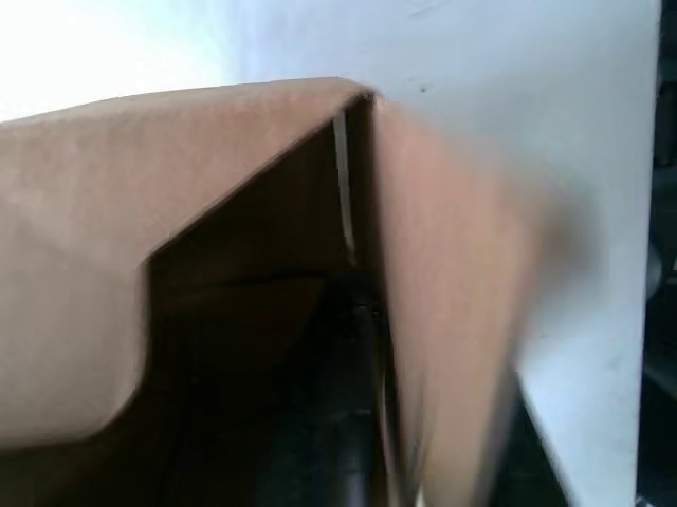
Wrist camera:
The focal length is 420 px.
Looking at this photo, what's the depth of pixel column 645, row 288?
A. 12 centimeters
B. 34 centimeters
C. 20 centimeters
C.
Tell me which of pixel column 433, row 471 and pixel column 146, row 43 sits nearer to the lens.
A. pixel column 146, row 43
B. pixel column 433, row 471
B.
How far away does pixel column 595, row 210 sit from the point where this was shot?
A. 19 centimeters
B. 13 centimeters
A.
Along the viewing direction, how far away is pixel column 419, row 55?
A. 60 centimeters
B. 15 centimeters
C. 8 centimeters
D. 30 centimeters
B.
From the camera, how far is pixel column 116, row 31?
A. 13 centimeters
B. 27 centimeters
A.
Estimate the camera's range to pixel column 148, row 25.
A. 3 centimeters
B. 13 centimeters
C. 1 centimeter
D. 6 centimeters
B.
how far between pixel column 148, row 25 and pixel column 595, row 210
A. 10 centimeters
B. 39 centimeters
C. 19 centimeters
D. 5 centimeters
C.
